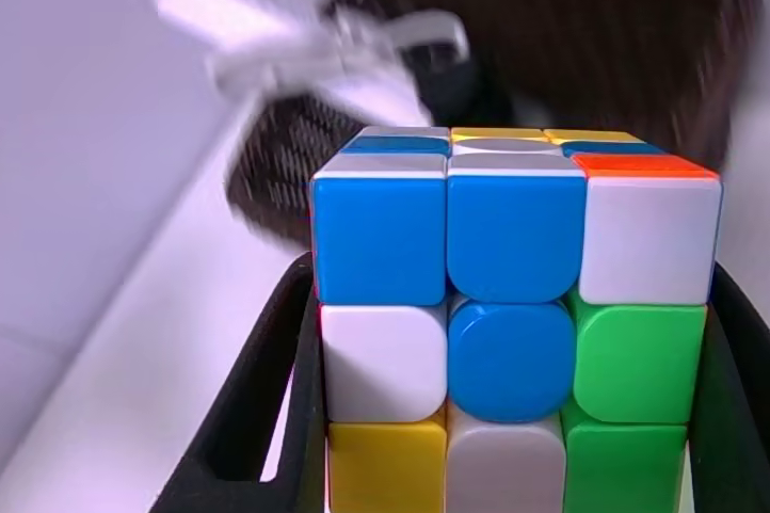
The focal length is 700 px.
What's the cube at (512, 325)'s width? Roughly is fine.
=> About 0.02 m.
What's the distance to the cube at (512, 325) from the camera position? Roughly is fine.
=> About 0.11 m.
